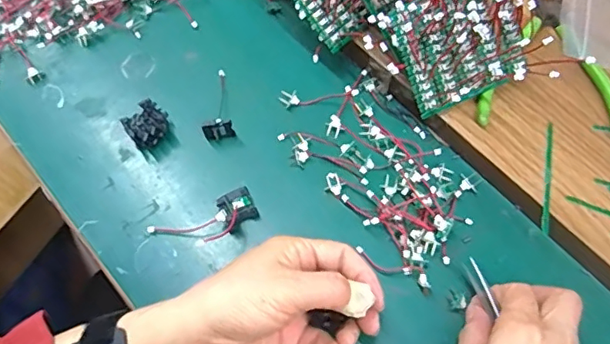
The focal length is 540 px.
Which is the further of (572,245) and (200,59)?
(200,59)

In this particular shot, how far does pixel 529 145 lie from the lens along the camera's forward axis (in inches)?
15.44

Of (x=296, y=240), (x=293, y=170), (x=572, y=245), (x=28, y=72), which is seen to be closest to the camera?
(x=296, y=240)

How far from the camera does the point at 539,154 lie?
38.8cm

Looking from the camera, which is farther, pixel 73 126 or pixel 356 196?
pixel 73 126

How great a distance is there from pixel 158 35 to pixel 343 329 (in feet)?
1.005

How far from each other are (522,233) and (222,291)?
22.4cm

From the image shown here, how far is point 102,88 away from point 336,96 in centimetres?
19.9

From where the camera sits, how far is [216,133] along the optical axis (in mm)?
419

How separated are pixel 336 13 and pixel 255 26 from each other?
0.090m

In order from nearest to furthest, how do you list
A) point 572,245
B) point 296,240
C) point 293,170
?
1. point 296,240
2. point 572,245
3. point 293,170

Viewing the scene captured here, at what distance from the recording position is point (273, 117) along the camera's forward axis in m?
0.435

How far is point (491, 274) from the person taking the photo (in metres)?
0.377

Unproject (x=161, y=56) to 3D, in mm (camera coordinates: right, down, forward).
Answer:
(-125, -100, 469)

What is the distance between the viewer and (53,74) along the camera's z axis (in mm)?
466

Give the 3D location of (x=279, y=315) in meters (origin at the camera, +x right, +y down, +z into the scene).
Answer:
(-0.014, 0.078, 0.294)

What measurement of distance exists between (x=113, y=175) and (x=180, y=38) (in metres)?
0.139

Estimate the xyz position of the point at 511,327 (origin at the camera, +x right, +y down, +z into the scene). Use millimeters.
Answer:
(115, 87, 300)

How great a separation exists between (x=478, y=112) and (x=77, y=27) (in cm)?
34.9

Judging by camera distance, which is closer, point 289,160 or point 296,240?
point 296,240

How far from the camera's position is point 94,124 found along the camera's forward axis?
0.442 m

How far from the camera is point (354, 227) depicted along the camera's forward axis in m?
0.394

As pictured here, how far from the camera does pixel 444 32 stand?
377 mm
